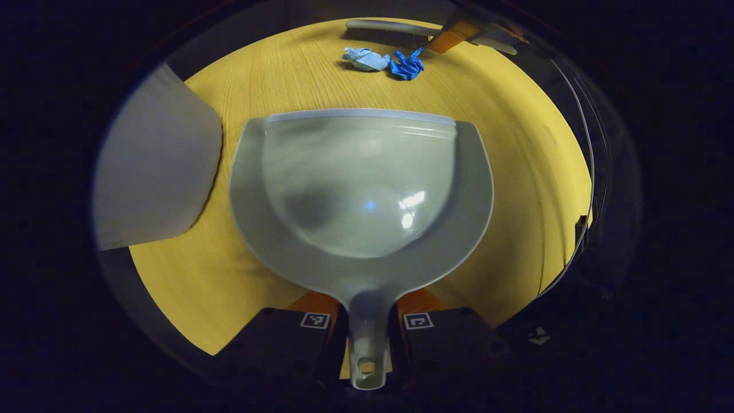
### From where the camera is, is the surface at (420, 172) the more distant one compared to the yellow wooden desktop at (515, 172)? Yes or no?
no

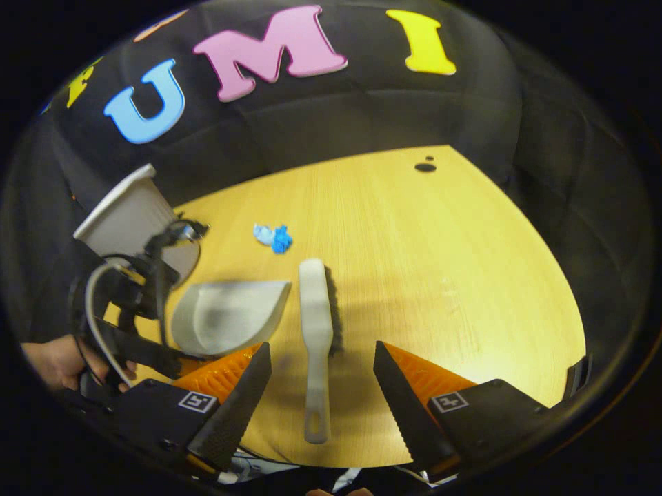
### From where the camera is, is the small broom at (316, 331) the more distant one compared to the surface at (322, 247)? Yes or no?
no

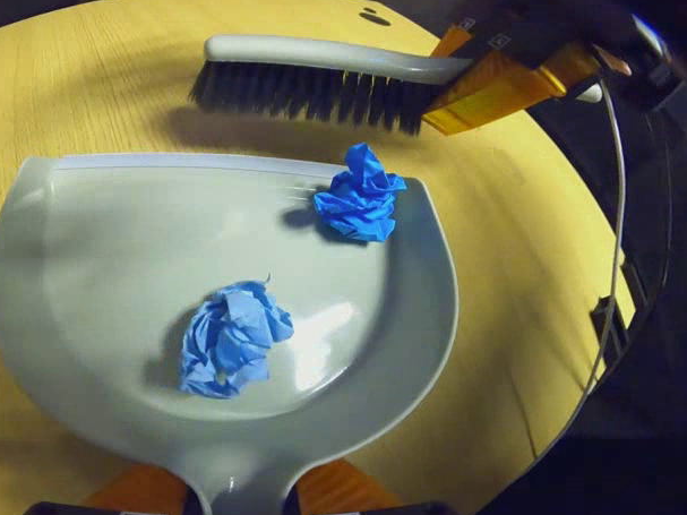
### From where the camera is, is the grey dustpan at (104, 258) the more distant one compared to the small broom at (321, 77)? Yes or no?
no

